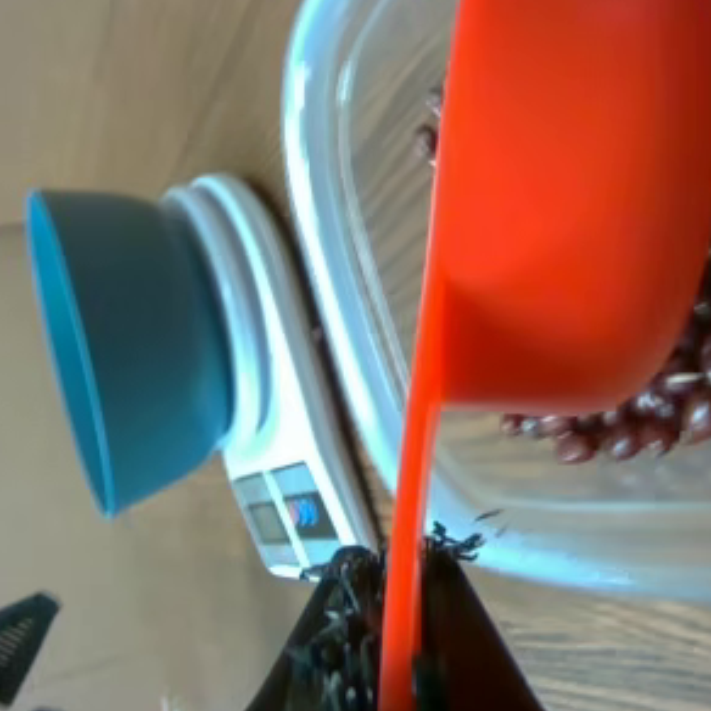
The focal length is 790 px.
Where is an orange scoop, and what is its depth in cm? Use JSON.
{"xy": [585, 98], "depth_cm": 9.4}
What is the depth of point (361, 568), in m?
0.09
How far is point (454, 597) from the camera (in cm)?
7.8
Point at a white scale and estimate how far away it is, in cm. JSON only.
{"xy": [283, 449], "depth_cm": 38.5}
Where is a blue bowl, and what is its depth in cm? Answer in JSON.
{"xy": [125, 293], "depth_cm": 33.5}
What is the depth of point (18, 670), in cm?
46.8
